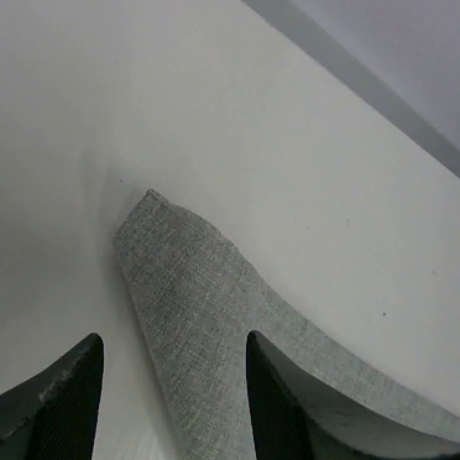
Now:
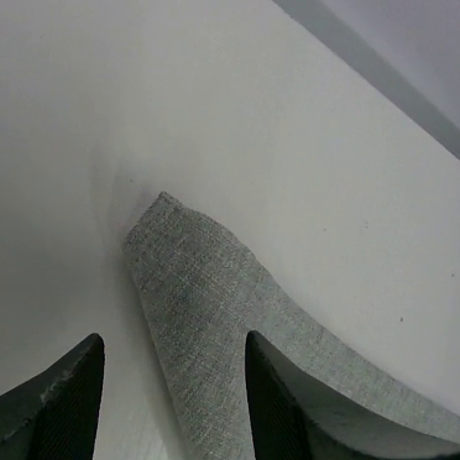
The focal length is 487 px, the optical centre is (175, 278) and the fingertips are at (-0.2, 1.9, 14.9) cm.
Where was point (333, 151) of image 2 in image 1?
[314, 153]
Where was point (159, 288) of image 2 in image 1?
[147, 280]
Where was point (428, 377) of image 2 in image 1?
[413, 371]
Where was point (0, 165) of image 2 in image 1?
out of view
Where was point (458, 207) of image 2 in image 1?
[440, 208]
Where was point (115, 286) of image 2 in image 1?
[106, 279]
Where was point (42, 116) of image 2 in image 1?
[35, 121]
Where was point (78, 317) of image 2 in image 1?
[71, 309]
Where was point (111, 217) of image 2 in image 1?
[102, 215]
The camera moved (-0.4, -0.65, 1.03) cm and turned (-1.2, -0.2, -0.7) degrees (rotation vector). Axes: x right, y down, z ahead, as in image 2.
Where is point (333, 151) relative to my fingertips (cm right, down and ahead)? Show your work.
Same point in image 1: (314, 153)
Lens distortion: small
Corrected for the turn = (314, 153) rotated by (1.2, 0.2, 0.7) degrees = (318, 144)
Disparity in x = 318 - 333 = -15 px
Pixels from centre = 318 - 175 = 143 px
Depth = (focal length × move right - pixels from centre × move ahead) / disparity = (487 × (-0.4) - 143 × 1.03) / (-15) = (-194.8 - 147.29) / (-15) = -342.09 / (-15) = 22.8 cm
Right of the camera = (x - centre x) × depth / focal length = (333 - 175) × 22.8 / 487 = 7.4 cm
Down from the camera = (y - centre y) × depth / focal length = (151 - 278) × 22.8 / 487 = -5.9 cm
Offset = (right, down, depth) - fingertips = (7.4, -5.9, 22.8) - (-0.2, 1.9, 14.9) = (7.6, -7.8, 7.9) cm
Is that point where the fingertips would close? no
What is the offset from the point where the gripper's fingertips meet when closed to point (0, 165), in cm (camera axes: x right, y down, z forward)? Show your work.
Same point in image 1: out of view, so can't triangulate
Depth ≈ 14.8 cm
Right of the camera = (x - centre x) × depth / focal length = (0 - 175) × 14.8 / 487 = -5.3 cm
Down from the camera = (y - centre y) × depth / focal length = (165 - 278) × 14.8 / 487 = -3.4 cm
Offset = (right, down, depth) - fingertips = (-5.3, -3.4, 14.8) - (-0.2, 1.9, 14.9) = (-5.1, -5.3, -0.1) cm
Is that point where the fingertips would close? no
